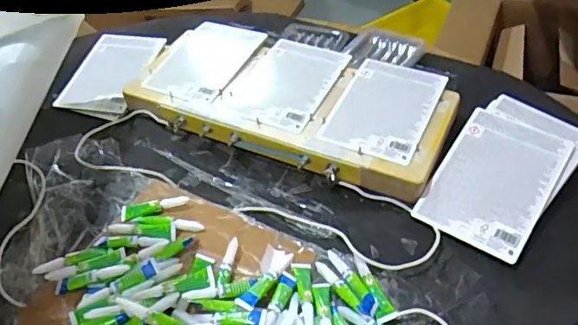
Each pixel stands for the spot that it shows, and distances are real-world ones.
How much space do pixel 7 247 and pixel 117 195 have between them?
0.427ft

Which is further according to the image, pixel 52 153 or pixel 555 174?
pixel 52 153

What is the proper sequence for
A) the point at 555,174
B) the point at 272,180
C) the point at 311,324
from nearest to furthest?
1. the point at 311,324
2. the point at 555,174
3. the point at 272,180

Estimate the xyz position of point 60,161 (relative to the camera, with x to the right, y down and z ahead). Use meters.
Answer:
(-0.297, -0.002, 0.661)

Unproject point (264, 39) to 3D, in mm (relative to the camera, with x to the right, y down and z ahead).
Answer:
(-37, -184, 760)

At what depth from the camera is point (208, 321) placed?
481 mm

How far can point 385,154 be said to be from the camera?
583mm

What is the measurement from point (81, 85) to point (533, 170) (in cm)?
62.3

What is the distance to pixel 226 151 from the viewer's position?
65.8 cm

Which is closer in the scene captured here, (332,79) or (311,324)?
(311,324)

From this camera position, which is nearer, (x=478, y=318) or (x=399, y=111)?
(x=478, y=318)

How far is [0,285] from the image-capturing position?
538mm

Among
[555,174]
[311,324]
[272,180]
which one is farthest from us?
[272,180]

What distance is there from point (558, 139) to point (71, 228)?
56.5 cm

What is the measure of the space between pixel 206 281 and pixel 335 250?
14.0cm

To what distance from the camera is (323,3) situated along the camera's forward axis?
2.692 metres

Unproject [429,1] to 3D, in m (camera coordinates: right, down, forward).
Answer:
(0.543, -0.623, 1.967)

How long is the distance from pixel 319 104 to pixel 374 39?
19.5 centimetres

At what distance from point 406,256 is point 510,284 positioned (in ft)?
0.338

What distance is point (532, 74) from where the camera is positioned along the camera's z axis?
1618mm

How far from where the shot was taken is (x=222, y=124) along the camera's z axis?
2.121 ft

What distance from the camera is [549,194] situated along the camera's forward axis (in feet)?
1.779

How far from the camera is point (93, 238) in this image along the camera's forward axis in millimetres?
578
